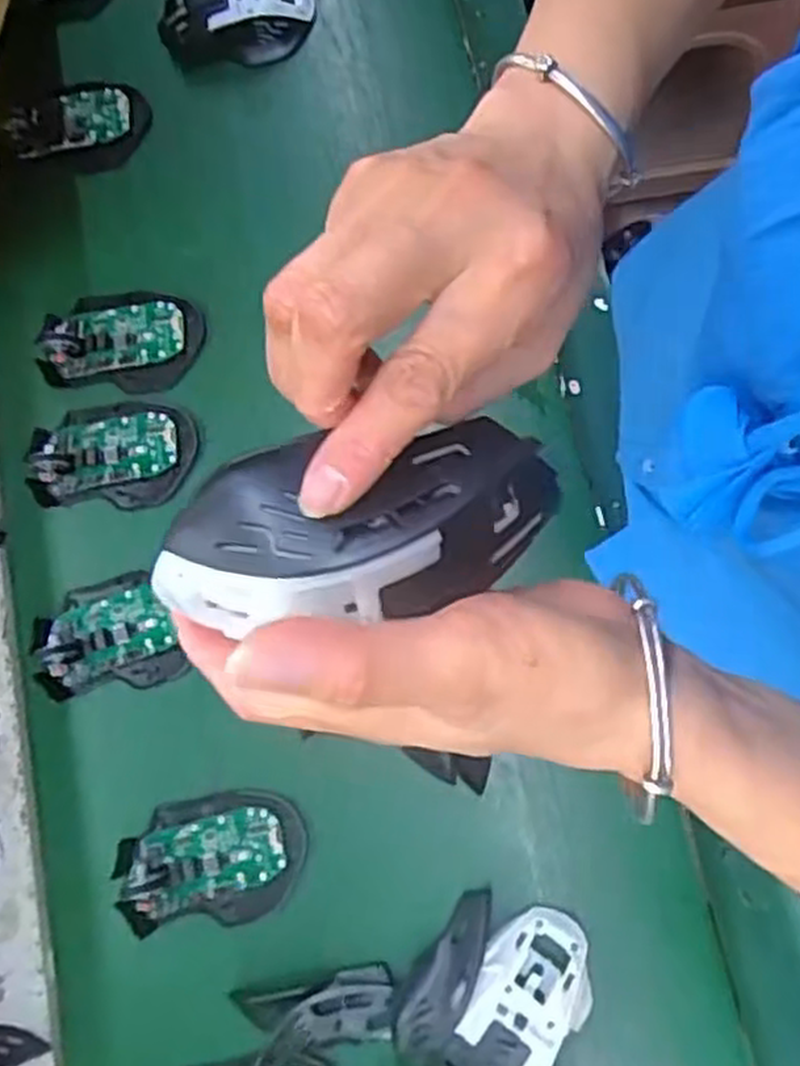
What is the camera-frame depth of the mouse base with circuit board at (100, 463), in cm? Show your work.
Opposite edges: (25, 453), (196, 459)
Physical size parallel to the image plane ≈ 11.9 cm
Size in pixels = √((196 − 25)² + (459 − 453)²) = 171 px
Focal length ≈ 880 px
Distance from the camera = focal length × physical size / size in pixels = 880 × 11.9 / 171 = 61.2 cm
